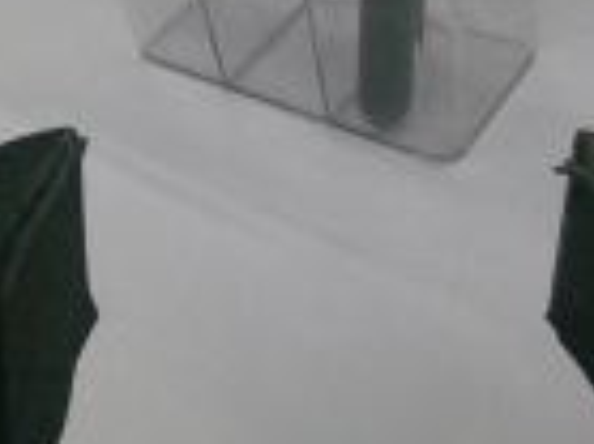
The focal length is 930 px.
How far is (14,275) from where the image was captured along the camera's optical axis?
76 millimetres

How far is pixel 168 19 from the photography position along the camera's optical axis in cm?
29.7

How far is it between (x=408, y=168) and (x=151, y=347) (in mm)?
90

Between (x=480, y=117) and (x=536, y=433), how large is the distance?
0.096 m

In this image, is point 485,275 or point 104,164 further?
point 104,164

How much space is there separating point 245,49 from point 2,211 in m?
0.210

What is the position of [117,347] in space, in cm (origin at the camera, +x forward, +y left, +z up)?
(24.7, 4.8, -3.3)

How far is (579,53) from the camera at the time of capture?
29.3 centimetres

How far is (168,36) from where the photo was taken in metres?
0.306

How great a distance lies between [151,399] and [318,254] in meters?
0.060

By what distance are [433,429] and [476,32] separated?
0.335 ft

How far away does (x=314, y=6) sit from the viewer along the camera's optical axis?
251mm

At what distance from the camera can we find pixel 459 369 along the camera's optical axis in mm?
229

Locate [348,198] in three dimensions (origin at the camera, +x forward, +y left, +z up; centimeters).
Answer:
(26.9, -1.4, 0.7)

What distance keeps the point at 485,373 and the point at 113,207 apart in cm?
12.2

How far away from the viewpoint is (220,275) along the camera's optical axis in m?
0.258

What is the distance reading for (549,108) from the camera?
11.01 inches

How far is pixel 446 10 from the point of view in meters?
0.228

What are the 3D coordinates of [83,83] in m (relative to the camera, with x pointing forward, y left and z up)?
(0.323, 0.076, 0.049)
